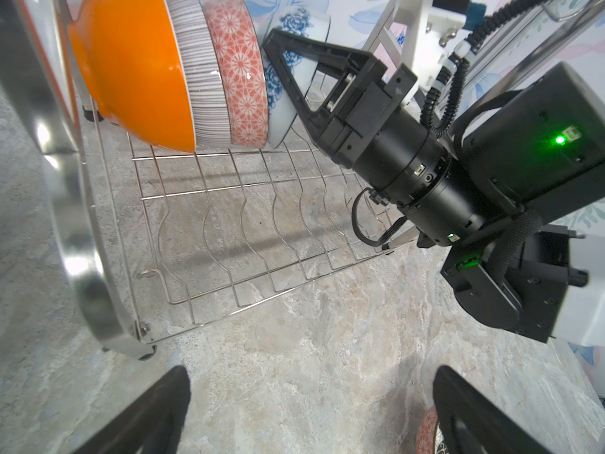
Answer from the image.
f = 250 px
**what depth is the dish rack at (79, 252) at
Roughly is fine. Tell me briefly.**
Maybe 10 cm.

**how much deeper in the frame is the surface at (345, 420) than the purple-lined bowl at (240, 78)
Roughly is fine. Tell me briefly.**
Just about 6 cm.

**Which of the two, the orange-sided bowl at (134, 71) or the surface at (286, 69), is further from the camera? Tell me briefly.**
Looks like the surface at (286, 69).

